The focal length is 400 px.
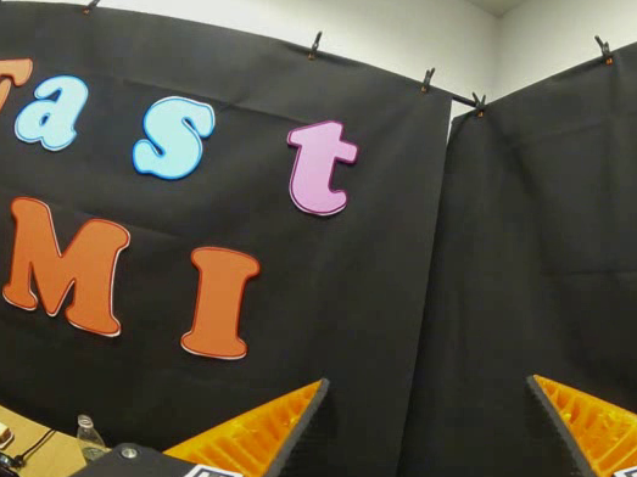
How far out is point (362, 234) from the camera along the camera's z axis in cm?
100.0

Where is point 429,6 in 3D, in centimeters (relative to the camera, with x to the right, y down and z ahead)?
(67.7, -188.0, 224.3)

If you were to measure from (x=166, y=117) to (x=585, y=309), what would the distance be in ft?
3.448

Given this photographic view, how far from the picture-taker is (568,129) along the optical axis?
689mm

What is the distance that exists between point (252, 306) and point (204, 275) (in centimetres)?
14.3

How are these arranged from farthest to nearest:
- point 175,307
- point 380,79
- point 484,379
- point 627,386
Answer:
point 380,79, point 175,307, point 484,379, point 627,386

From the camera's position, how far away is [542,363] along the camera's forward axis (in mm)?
608

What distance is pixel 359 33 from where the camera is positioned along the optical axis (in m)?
2.170

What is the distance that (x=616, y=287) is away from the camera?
1.628ft

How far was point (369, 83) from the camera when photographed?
3.473 feet

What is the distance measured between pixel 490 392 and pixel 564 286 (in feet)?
1.016

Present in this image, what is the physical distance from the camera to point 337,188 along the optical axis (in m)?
0.994

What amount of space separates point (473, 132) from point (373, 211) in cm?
41.7

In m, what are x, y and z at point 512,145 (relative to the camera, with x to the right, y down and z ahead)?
(0.481, -0.269, 0.869)

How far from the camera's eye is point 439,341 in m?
0.925

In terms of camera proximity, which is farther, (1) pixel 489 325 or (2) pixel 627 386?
(1) pixel 489 325

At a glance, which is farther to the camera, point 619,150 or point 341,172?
point 341,172

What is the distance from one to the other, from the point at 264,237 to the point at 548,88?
2.715 feet

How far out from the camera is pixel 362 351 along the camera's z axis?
930mm

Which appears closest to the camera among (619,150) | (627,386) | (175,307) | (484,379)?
(627,386)

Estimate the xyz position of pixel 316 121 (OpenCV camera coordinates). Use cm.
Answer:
(-1.7, -34.7, 98.8)

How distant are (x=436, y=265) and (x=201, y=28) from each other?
1.055 m

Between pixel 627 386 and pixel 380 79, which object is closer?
pixel 627 386
